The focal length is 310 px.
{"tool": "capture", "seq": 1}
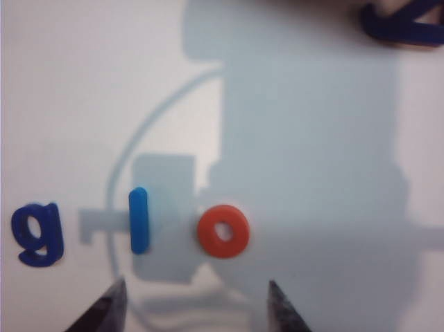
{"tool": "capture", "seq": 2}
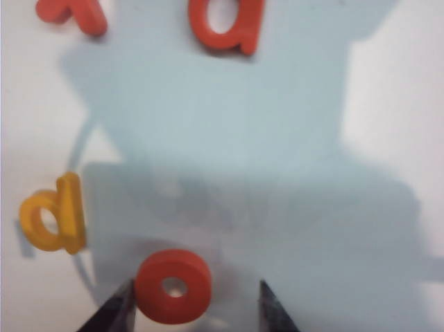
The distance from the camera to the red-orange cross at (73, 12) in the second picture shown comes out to 9.3 cm.
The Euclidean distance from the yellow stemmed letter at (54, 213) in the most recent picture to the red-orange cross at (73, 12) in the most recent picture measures 7.0 cm.
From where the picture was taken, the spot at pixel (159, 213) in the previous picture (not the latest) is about 15.7 cm away.
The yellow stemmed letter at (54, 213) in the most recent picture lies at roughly 11.7 cm from the camera.
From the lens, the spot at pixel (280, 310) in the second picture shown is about 8.3 cm away.
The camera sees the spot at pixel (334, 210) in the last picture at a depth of 10.7 cm.
